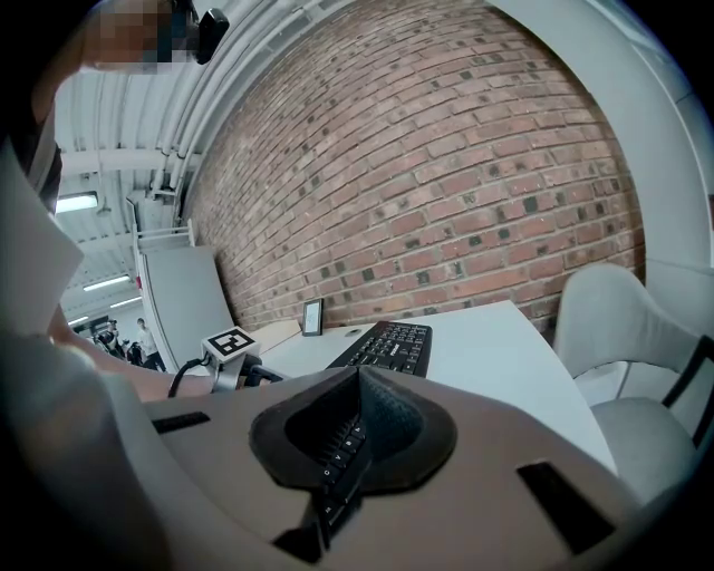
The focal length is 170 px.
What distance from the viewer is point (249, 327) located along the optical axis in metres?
1.141

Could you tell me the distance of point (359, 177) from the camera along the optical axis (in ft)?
1.701

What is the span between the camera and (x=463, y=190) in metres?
0.390

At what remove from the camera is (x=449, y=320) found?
41.6cm

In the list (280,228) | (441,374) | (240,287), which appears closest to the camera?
(441,374)

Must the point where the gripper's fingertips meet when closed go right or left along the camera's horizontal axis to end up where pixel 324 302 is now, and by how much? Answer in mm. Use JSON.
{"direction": "left", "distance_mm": 140}

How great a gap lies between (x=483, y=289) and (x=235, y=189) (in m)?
1.408

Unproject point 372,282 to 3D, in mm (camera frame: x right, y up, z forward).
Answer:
(49, 1, 586)

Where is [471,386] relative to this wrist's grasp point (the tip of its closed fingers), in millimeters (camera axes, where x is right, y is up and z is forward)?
(173, -99, 90)

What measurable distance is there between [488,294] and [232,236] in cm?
142.3

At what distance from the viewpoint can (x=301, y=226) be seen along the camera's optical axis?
67.8cm

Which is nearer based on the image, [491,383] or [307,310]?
[491,383]

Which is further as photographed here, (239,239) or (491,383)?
(239,239)

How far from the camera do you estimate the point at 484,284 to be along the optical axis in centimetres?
41.9

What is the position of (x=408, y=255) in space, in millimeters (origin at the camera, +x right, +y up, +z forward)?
(157, 84, 507)

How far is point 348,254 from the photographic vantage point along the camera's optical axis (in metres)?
0.605

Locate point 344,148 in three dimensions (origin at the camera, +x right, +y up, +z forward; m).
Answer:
(-0.051, 0.488, 0.516)

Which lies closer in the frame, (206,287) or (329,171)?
(329,171)

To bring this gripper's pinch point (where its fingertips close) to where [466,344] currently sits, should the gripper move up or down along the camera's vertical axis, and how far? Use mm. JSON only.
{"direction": "down", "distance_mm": 70}

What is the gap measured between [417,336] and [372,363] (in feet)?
0.411

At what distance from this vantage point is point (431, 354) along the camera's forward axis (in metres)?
0.312

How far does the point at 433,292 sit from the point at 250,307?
1.137 meters

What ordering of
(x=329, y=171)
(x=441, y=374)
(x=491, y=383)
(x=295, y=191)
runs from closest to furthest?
(x=491, y=383)
(x=441, y=374)
(x=329, y=171)
(x=295, y=191)

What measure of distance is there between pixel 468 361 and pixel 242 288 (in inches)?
51.00

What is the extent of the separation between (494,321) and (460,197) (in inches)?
13.34

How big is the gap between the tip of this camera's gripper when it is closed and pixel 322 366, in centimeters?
35.6

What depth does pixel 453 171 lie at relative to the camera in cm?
38.9
